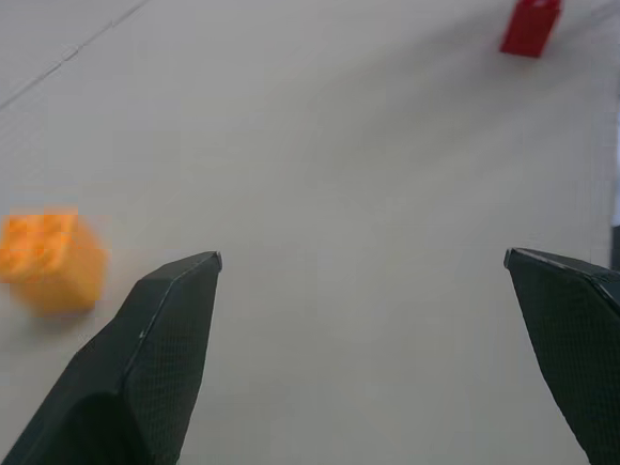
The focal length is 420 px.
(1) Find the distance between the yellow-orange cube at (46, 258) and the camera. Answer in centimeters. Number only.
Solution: 16.9
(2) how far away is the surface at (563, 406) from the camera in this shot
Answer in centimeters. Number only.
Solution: 7.5
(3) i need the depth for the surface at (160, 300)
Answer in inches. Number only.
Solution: 2.7
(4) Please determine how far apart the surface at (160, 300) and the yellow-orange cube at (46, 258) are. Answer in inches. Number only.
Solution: 5.1
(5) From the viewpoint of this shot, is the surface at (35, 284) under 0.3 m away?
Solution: Yes.
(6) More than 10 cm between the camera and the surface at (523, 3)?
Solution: Yes.
